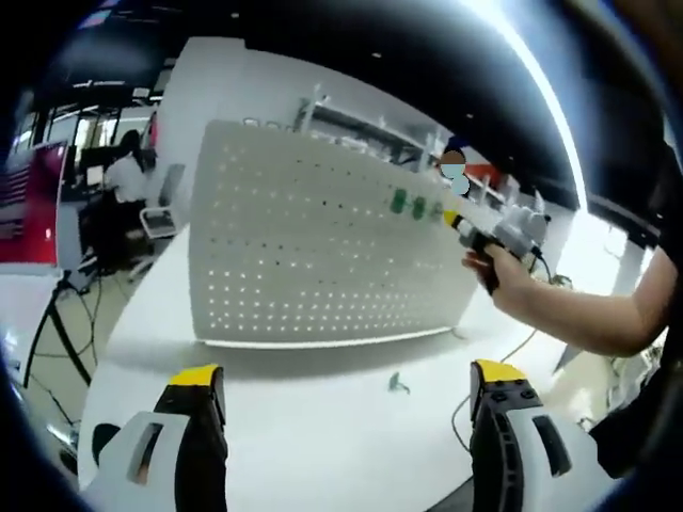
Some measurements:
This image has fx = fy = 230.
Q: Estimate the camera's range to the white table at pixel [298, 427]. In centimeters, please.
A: The distance from the camera to the white table at pixel [298, 427] is 25.9 centimeters.
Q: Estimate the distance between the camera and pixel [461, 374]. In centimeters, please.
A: From the lens, pixel [461, 374] is about 44.3 centimeters away.
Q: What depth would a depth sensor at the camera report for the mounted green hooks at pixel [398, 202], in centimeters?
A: From the look of it, the mounted green hooks at pixel [398, 202] are 37.5 centimeters from the camera.
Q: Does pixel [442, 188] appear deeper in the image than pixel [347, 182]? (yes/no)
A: yes
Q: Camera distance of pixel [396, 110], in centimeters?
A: The distance from the camera to pixel [396, 110] is 266.2 centimeters.
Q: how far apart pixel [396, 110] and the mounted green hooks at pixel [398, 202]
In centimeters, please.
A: Pixel [396, 110] and the mounted green hooks at pixel [398, 202] are 313.8 centimeters apart.
